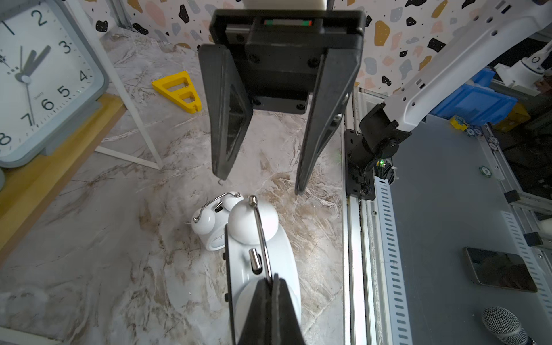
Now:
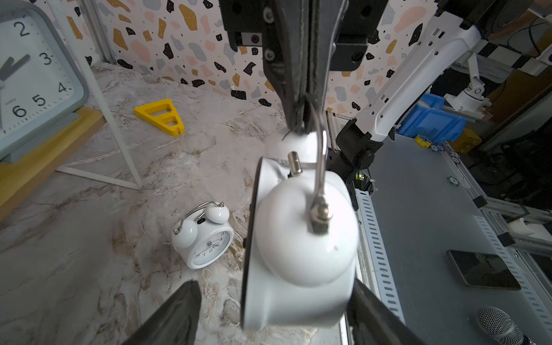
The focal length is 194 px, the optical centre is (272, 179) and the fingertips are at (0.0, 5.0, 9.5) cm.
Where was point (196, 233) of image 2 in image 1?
[214, 221]
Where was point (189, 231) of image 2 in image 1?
[207, 220]
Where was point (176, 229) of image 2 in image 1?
[196, 218]
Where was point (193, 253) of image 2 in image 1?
[212, 238]
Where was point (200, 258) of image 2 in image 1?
[217, 241]
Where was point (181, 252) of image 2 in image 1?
[200, 236]
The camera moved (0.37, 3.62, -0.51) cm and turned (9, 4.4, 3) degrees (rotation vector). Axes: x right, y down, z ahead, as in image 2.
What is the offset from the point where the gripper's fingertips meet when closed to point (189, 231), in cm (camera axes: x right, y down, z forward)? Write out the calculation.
Match in image 1: (207, 220)
Lens distortion: small
Corrected for the turn = (207, 220) rotated by (-9, -4.4, -3) degrees = (189, 259)
Shift in y = 259 − 231 = 28 px
Pixels from centre = 259 − 179 = 80 px
Depth = (focal length × move down − pixels from centre × move ahead) ÷ shift = (194 × 3.62 − 80 × (-0.51)) ÷ 28 = (702.28 − (-40.8)) ÷ 28 = 743.08 ÷ 28 = 26.5 cm
Right of the camera ≈ -11.4 cm
Down from the camera ≈ 6.7 cm
Offset = (right, down, depth) − fingertips = (-11.4, 6.7, 26.5) − (0.0, 5.0, 9.5) = (-11.4, 1.7, 17.0) cm
Between the fingers? no
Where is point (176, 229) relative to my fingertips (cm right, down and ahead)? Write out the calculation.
Match in image 1: (196, 218)
Lens distortion: small
Corrected for the turn = (196, 218) rotated by (-9, -4.4, -3) degrees = (177, 258)
Shift in y = 258 − 229 = 29 px
Pixels from centre = 258 − 179 = 79 px
Depth = (focal length × move down − pixels from centre × move ahead) ÷ shift = (194 × 3.62 − 79 × (-0.51)) ÷ 29 = (702.28 − (-40.29)) ÷ 29 = 742.57 ÷ 29 = 25.6 cm
Right of the camera ≈ -12.7 cm
Down from the camera ≈ 6.2 cm
Offset = (right, down, depth) − fingertips = (-12.7, 6.2, 25.6) − (0.0, 5.0, 9.5) = (-12.7, 1.2, 16.1) cm
Between the fingers? no
